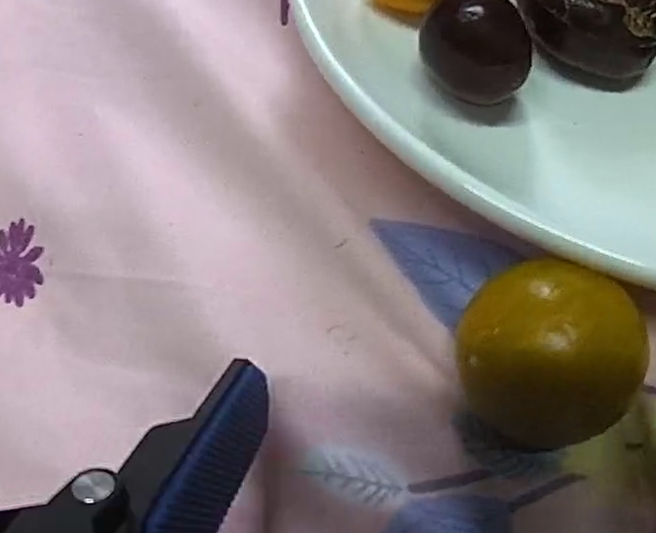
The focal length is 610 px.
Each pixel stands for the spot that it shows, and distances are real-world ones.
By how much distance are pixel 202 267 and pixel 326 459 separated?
59mm

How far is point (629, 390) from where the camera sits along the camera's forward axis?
0.105 meters

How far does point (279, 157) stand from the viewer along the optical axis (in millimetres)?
169

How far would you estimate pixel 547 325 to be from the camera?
10.6 cm

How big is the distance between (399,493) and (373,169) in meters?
0.085

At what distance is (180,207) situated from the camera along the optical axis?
16.8 centimetres

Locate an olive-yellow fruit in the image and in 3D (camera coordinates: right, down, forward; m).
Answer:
(550, 350), at (0.040, 0.016, 0.105)

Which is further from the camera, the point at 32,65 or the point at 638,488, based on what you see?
the point at 32,65

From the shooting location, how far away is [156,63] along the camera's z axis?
195 mm

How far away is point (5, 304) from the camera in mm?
162

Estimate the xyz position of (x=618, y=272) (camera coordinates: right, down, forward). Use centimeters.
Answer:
(5.7, 0.2, 10.9)

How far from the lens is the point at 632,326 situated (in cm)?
10.6

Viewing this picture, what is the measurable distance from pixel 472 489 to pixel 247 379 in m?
0.054

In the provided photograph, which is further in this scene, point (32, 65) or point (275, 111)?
point (32, 65)

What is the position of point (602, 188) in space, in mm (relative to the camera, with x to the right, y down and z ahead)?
(72, -20, 147)

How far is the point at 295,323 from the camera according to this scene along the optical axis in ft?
0.485

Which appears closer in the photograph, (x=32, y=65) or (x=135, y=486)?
(x=135, y=486)

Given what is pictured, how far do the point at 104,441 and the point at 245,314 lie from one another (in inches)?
1.95
